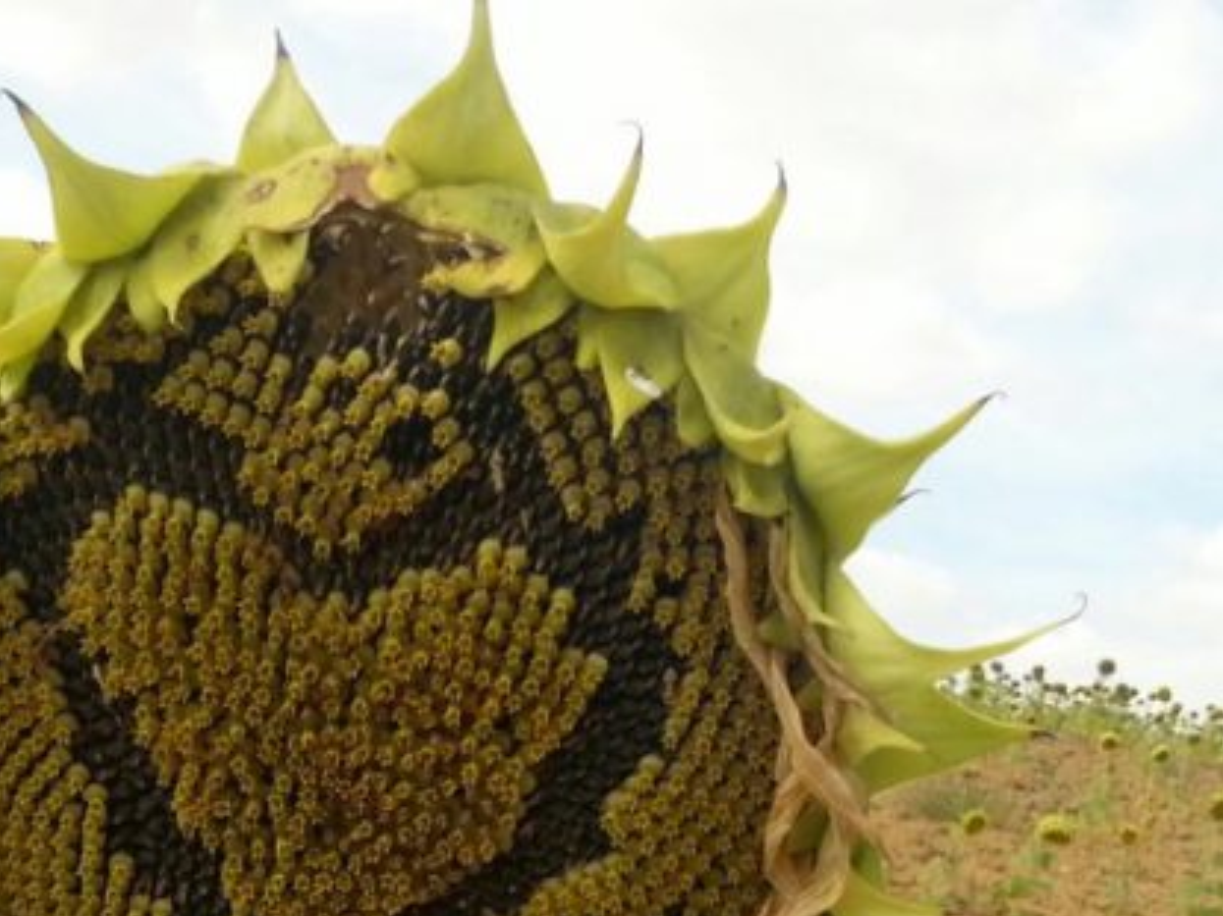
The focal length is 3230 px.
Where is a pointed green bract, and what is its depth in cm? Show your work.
Location: (104, 198)
Edges: (16, 107), (163, 222)
Size in the image = √((163 − 16)² + (222 − 107)²) = 187 px
Actual size ≈ 3.6 cm
Distance from the camera = focal length × actual size ÷ size in the image = 3230 × 3.6 ÷ 187 = 62.2 cm
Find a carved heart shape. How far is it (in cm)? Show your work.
Location: (325, 711)
Edges: (66, 599), (526, 799)
Size in the image = √((526 − 66)² + (799 − 599)²) = 502 px
Actual size ≈ 9.8 cm
Distance from the camera = focal length × actual size ÷ size in the image = 3230 × 9.8 ÷ 502 = 63.1 cm
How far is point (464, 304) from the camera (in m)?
0.616
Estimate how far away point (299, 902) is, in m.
0.648
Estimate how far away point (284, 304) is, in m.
0.620
